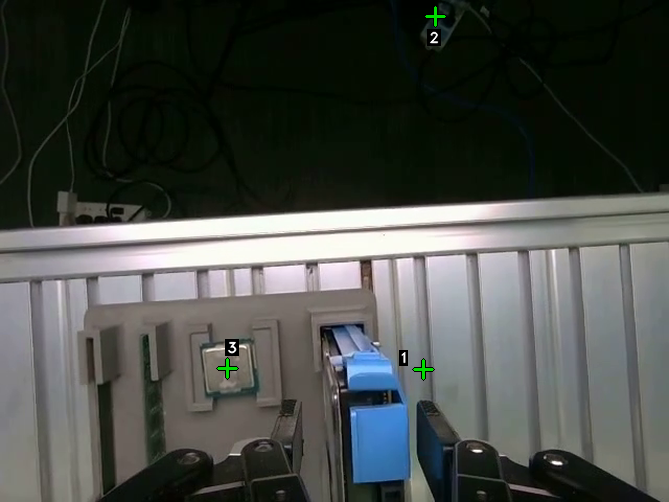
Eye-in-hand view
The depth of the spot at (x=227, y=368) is 278 millimeters.
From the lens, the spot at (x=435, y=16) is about 1128 millimeters away.
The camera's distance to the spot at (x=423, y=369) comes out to 304 millimeters.
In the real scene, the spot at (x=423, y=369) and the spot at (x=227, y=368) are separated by 141 millimeters, point to point.
